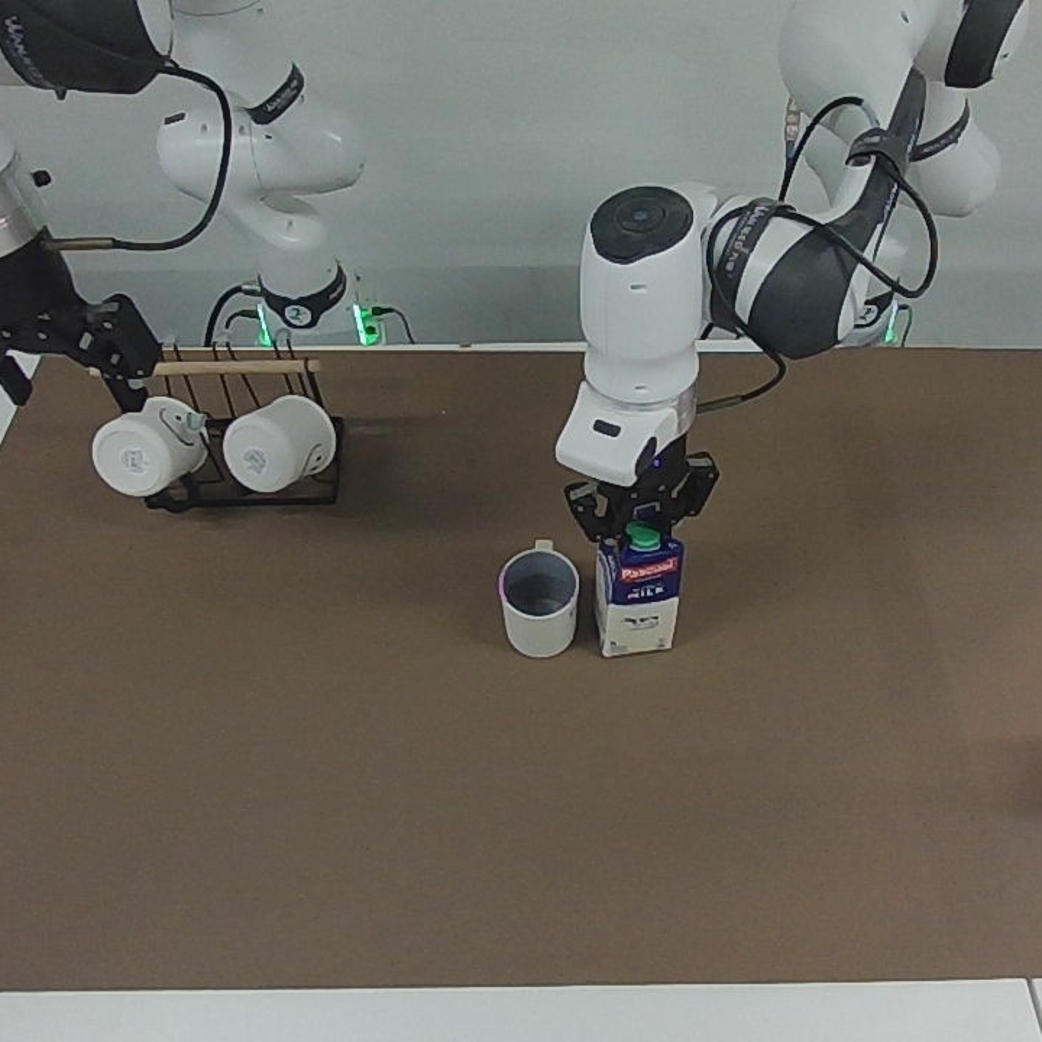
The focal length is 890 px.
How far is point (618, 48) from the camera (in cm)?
152.5
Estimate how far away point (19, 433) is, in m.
1.139
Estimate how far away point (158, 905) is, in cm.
81.4
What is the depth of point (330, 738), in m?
0.910
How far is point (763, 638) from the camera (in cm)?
98.8
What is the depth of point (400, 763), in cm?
89.7
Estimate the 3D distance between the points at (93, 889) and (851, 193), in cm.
88.6
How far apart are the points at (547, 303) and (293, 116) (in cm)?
94.8
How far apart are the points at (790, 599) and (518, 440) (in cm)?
39.9
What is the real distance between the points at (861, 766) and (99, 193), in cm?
169.5
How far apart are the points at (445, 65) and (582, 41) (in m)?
0.241
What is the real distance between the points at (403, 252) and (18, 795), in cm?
129.6
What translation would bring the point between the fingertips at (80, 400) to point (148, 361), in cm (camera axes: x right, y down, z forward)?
8.0, -2.2, -5.3
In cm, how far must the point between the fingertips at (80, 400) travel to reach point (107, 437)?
25.7
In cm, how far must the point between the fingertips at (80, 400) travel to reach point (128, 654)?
36.2
